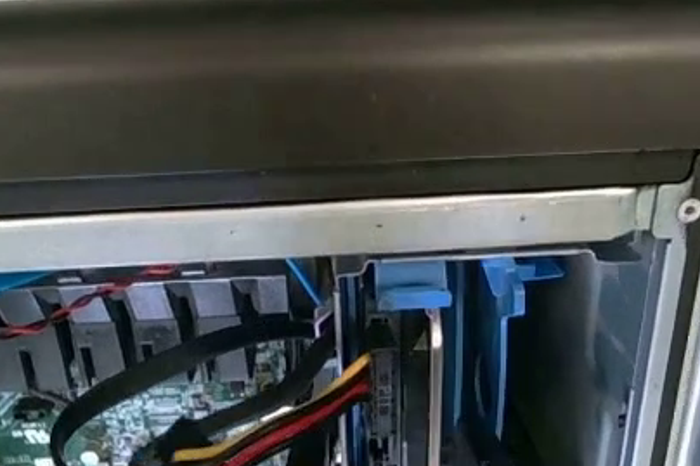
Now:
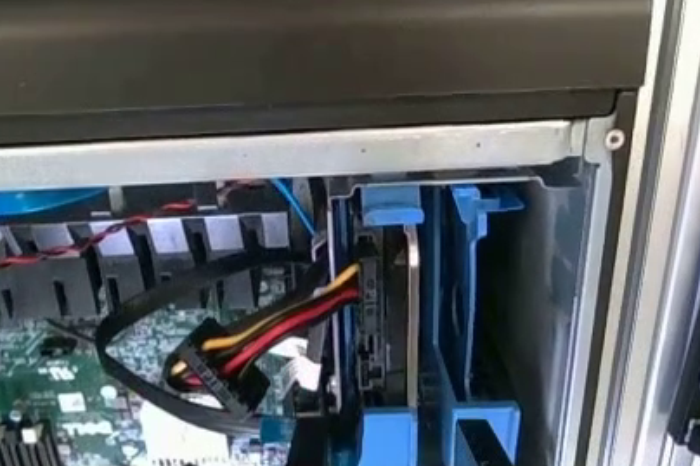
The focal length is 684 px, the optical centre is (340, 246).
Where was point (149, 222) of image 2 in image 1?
[127, 288]
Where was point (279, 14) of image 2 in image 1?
[275, 59]
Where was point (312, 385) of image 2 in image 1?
hidden
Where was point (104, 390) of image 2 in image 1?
[85, 455]
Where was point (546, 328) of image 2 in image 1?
[588, 413]
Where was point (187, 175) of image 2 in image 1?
[162, 256]
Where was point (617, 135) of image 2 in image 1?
[694, 206]
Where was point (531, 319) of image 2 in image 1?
[568, 398]
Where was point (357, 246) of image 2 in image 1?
[369, 331]
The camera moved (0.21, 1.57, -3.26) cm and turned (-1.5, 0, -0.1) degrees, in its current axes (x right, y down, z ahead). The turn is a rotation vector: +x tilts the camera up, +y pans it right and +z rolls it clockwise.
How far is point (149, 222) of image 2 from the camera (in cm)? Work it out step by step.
Match in image 1: (127, 288)
Lens distortion: small
With the camera's turn undone = (127, 288) rotated by (1.5, 0, 0.1) degrees = (127, 270)
Parallax in y = 270 − 222 = 48 px
Pixels from centre = 270 − 246 = 24 px
Depth = (focal length × move down − pixels from centre × move ahead) ÷ parallax = (684 × 1.57 − 24 × (-3.26)) ÷ 48 = (1073.88 − (-78.24)) ÷ 48 = 1152.12 ÷ 48 = 24.0 cm
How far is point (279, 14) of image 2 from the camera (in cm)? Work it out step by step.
Match in image 1: (275, 59)
Lens distortion: small
With the camera's turn undone = (275, 59) rotated by (1.5, 0, 0.1) degrees = (275, 39)
Parallax in y = 39 − 14 = 25 px
Pixels from centre = 39 − 246 = -207 px
Depth = (focal length × move down − pixels from centre × move ahead) ÷ parallax = (684 × 1.57 − (-207) × (-3.26)) ÷ 25 = (1073.88 − 674.82) ÷ 25 = 399.06 ÷ 25 = 16.0 cm
